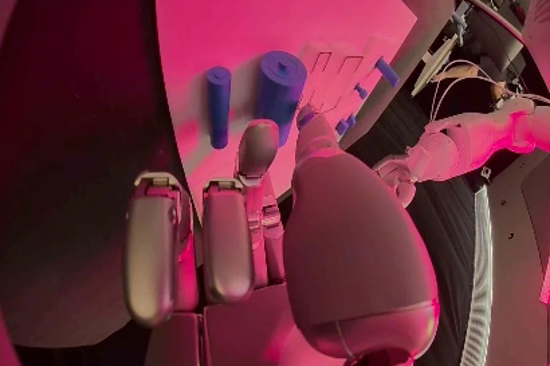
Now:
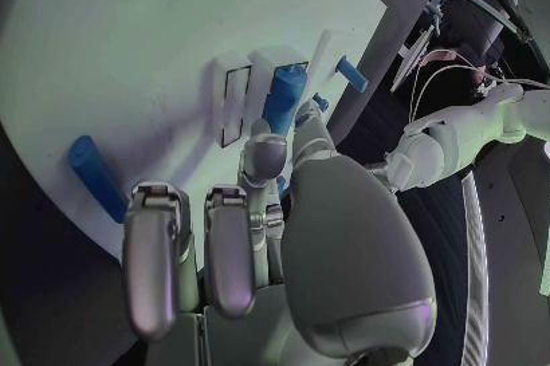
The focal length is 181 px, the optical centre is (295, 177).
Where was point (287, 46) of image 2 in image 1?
[348, 44]
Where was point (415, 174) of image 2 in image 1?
[432, 167]
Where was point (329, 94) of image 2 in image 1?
[365, 87]
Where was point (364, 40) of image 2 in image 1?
[396, 46]
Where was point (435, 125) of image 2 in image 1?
[452, 127]
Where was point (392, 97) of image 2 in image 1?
[412, 101]
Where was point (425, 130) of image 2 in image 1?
[443, 130]
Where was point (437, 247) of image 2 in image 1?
[445, 254]
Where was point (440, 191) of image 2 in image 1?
[452, 199]
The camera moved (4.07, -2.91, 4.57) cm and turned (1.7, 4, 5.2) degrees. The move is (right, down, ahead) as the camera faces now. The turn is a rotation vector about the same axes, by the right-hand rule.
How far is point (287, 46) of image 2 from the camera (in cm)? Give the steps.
Same point in image 1: (348, 44)
Lens distortion: too large to triangulate
Depth: about 13.1 cm
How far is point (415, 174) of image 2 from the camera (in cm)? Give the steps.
Same point in image 1: (432, 167)
Lens distortion: too large to triangulate
Depth: about 31.4 cm
